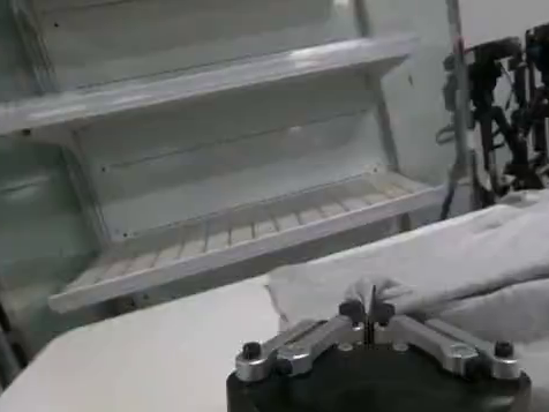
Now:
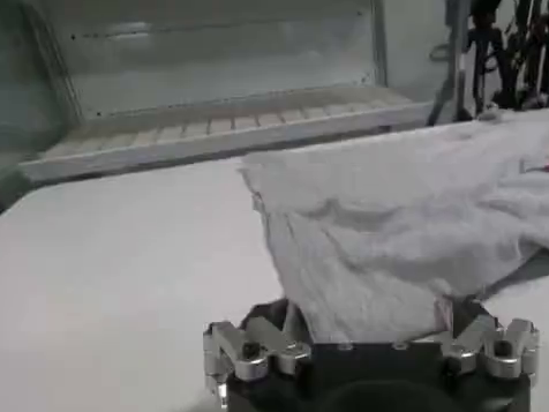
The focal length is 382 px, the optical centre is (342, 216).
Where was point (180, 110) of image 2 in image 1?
[202, 222]
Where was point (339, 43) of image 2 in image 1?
[348, 139]
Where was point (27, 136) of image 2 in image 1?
[57, 268]
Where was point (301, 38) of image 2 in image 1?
[311, 140]
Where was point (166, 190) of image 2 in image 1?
[189, 319]
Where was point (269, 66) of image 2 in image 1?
[283, 169]
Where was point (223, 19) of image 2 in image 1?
[237, 134]
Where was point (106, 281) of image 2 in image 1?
out of view
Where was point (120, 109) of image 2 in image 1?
[145, 227]
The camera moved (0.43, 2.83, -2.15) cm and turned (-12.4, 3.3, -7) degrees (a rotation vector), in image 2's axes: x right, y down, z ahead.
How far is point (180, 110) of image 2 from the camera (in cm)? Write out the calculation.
Match in image 1: (202, 222)
Lens distortion: small
Without the rotation = (202, 222) rotated by (12.4, -3.3, 7) degrees = (178, 118)
Parallax in y = 118 - 110 = 8 px, too small to triangulate
Depth by eye: about 107.2 cm
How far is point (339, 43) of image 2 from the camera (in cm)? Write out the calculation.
Match in image 1: (348, 139)
Lens distortion: small
Without the rotation = (348, 139) rotated by (12.4, -3.3, 7) degrees = (341, 48)
Parallax in y = 48 - 43 = 5 px, too small to triangulate
Depth by eye: about 118.9 cm
